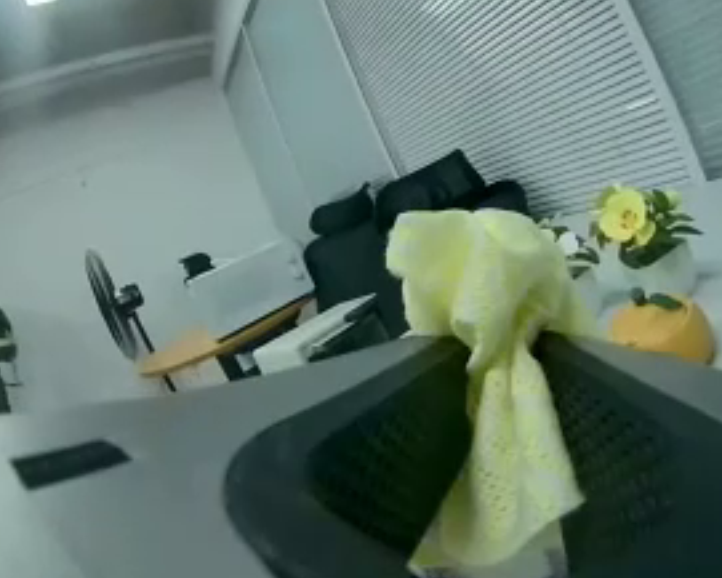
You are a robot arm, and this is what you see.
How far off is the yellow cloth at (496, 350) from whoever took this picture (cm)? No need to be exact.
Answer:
11 cm.
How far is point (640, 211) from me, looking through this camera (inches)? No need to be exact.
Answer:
14 in.
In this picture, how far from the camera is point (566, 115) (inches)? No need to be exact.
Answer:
32 in.
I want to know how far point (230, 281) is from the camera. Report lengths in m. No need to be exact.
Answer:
1.76 m.
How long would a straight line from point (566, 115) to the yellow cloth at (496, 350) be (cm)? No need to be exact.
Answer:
93 cm.
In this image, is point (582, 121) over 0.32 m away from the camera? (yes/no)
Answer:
Yes.
